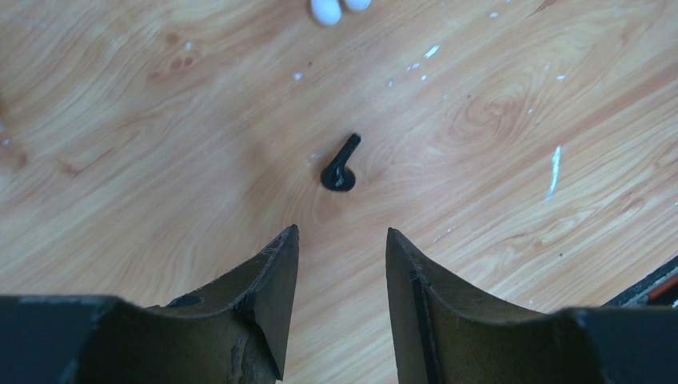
Would the gripper still be short of the black earbud located at 337,178 after advancing 60 mm in the direction it points? Format: JSON
Answer:
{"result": false}
Measure the sideways offset of the black earbud located at 337,178 from the jaws. Measure in millimetres. Format: JSON Count right as positive.
Answer:
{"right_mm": -3}
